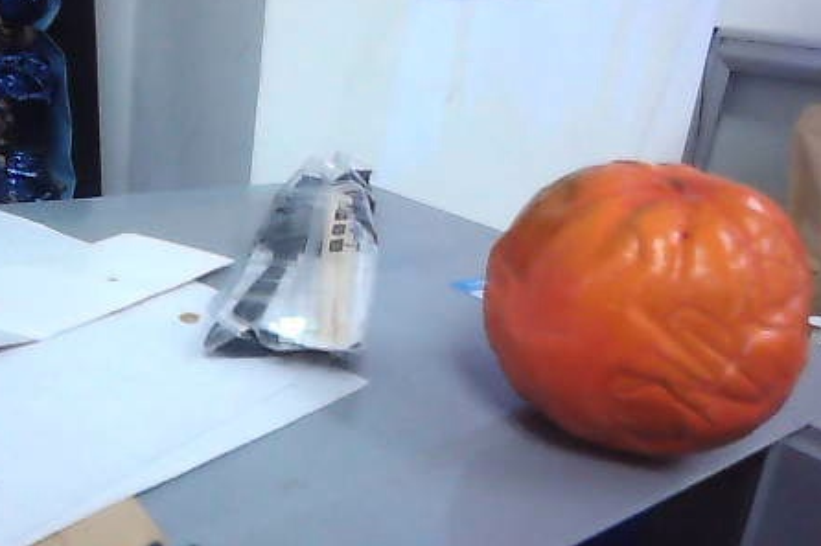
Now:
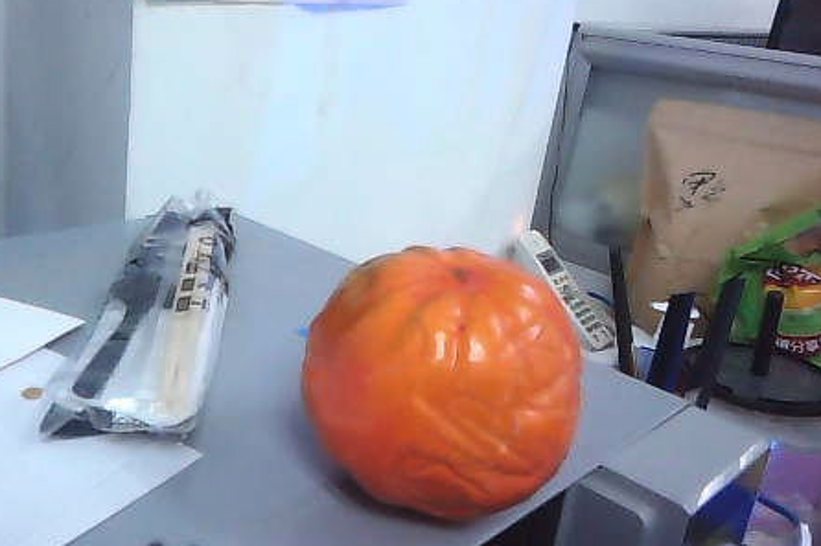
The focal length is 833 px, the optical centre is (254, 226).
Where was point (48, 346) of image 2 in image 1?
[199, 280]
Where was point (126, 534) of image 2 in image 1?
[299, 443]
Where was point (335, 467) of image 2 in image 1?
[519, 400]
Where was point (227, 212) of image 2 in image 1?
[367, 175]
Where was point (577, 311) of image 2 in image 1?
hidden
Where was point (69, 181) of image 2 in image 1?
[193, 161]
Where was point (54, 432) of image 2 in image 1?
[218, 348]
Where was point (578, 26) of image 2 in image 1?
[718, 30]
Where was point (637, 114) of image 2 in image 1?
[783, 121]
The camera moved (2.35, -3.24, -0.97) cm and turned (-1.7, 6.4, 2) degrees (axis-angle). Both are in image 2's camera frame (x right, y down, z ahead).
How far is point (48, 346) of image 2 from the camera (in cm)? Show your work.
In image 1: (199, 280)
Lens distortion: small
Corrected for the turn = (199, 280) rotated by (1.7, -6.4, -2) degrees = (106, 259)
Shift in y = 259 - 346 = -87 px
Pixels from centre = 259 - 226 = 33 px
Depth = (focal length · move down - pixels from centre · move ahead) / shift = (833 · (-3.24) - 33 · (-0.97)) / (-87) = (-2698.92 - (-32.01)) / (-87) = -2666.91 / (-87) = 30.7 cm
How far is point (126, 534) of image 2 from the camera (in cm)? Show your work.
In image 1: (299, 443)
Lens distortion: small
Corrected for the turn = (299, 443) rotated by (1.7, -6.4, -2) degrees = (213, 417)
Shift in y = 417 - 534 = -117 px
Pixels from centre = 417 - 226 = 191 px
Depth = (focal length · move down - pixels from centre · move ahead) / shift = (833 · (-3.24) - 191 · (-0.97)) / (-117) = (-2698.92 - (-185.27)) / (-117) = -2513.65 / (-117) = 21.5 cm
